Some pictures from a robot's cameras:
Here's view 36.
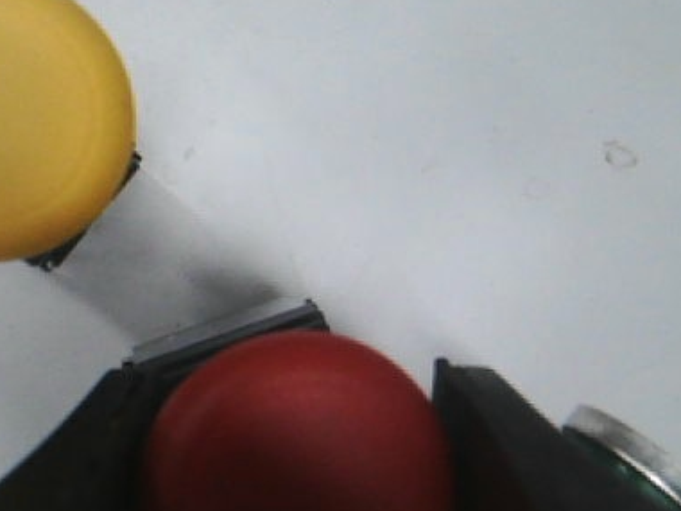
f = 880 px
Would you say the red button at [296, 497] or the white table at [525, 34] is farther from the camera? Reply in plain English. It would be the white table.
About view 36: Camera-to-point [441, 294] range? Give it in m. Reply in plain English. 0.208 m or so.
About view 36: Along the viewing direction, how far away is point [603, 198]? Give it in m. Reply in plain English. Maybe 0.218 m.
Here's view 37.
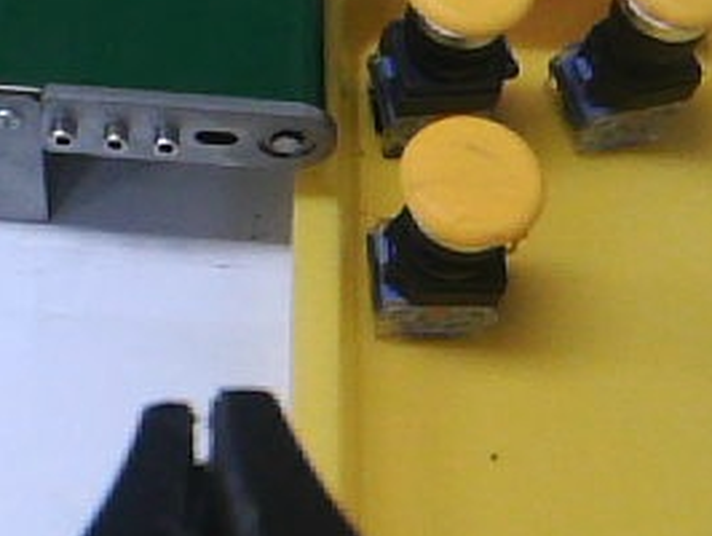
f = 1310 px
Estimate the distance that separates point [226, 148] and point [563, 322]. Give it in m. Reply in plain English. 0.120 m or so.
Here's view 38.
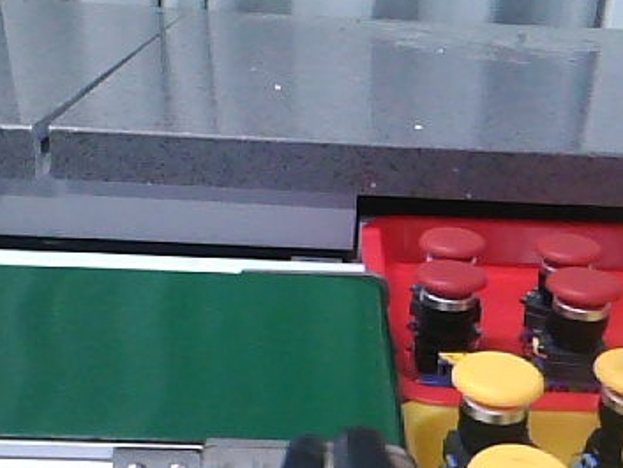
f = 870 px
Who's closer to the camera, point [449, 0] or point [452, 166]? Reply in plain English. Going with point [452, 166].
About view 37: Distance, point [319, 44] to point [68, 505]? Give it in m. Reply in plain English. roughly 0.145 m
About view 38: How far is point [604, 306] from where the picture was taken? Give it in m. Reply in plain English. The depth is 0.439 m.
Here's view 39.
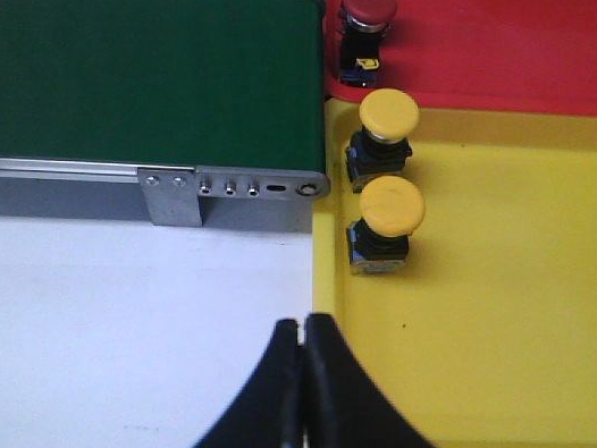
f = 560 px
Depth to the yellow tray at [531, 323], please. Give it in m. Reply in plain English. Somewhere near 0.366 m.
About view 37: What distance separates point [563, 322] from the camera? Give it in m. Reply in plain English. Maybe 0.412 m.
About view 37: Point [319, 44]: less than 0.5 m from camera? yes
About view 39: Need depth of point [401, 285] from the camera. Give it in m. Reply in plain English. Close to 0.374 m.
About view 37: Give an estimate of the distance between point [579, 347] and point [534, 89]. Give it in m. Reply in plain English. It's about 0.094 m.
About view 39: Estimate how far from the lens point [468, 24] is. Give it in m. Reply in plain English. Somewhere near 0.493 m.
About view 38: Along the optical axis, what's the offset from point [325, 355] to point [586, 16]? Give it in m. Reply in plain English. It's 0.792 m deeper.
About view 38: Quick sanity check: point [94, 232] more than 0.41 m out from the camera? yes
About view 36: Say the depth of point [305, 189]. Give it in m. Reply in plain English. Roughly 0.198 m.
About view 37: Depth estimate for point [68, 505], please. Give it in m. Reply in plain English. The depth is 0.365 m.
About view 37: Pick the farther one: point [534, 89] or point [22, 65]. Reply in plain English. Point [534, 89] is further away.
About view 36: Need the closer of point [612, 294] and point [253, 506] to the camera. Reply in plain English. Point [253, 506] is nearer the lens.
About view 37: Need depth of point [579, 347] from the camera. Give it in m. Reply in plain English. Roughly 0.409 m.
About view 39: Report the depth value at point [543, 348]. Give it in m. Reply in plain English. Close to 0.358 m.
